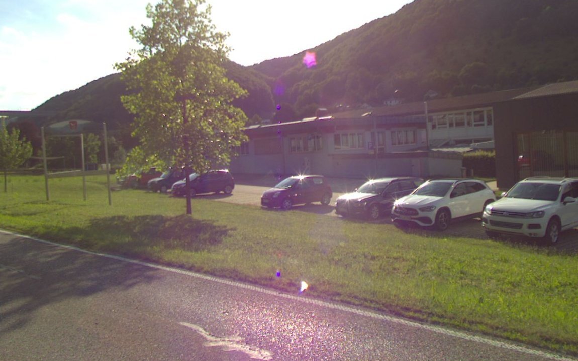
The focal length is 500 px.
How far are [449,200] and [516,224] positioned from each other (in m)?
3.02

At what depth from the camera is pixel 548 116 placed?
86.2ft

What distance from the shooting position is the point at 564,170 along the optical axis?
2648 cm

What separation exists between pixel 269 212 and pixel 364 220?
14.8 feet

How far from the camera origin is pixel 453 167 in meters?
38.8

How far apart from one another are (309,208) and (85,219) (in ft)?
39.6

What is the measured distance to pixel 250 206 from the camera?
25210 mm

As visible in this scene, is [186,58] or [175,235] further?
[186,58]

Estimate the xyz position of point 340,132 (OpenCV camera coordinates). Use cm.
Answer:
(456, -419, 4464)

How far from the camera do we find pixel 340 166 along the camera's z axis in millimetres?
43221

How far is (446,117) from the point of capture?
54.5 metres

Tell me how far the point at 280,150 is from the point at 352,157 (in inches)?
375

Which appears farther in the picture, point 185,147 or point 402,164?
point 402,164

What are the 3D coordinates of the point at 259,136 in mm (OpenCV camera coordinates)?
(-3076, -4479, 52019)

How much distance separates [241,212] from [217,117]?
5.70 meters

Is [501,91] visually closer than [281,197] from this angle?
No

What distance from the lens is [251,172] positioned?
54.0 meters

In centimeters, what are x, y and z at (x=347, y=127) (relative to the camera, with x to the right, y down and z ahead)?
(522, -466, 4528)

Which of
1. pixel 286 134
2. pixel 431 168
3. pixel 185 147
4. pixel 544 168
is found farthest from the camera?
pixel 286 134

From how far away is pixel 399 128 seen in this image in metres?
49.4

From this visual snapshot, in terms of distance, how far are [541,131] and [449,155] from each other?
1140 cm

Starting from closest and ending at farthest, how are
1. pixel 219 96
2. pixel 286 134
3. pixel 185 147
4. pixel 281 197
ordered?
pixel 185 147 → pixel 219 96 → pixel 281 197 → pixel 286 134

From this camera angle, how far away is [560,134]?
26.4 metres
